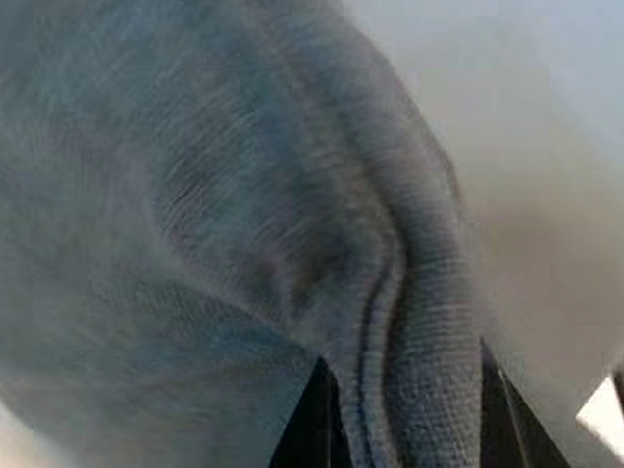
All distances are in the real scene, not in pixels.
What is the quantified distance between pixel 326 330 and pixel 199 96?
3.7cm

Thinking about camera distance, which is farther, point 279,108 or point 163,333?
point 163,333

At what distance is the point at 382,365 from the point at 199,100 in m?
0.04

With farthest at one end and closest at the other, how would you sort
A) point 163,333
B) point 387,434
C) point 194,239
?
point 163,333, point 194,239, point 387,434

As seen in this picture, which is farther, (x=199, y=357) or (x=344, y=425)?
(x=199, y=357)

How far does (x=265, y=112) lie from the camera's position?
0.08 metres

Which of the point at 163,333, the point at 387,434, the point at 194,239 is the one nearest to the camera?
the point at 387,434

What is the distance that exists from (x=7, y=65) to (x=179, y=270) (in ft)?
0.17

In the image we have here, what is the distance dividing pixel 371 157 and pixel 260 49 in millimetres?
22

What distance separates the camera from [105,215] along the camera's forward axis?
0.11 m

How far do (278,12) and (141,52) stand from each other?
0.077ft

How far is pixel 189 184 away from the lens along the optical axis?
90mm

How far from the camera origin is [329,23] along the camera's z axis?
0.08 metres

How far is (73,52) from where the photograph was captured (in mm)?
106

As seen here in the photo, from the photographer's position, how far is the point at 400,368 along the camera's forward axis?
0.223 feet

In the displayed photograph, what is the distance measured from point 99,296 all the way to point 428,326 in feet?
0.28

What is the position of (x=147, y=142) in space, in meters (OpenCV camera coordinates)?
(-0.024, -0.013, 0.096)

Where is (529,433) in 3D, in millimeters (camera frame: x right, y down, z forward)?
(24, 22, 71)

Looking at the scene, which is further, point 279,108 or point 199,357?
point 199,357

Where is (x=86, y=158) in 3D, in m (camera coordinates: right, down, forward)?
(-0.038, -0.013, 0.111)

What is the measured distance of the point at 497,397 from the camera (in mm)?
73

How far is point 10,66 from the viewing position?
0.12 metres

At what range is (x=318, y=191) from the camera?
0.08 meters
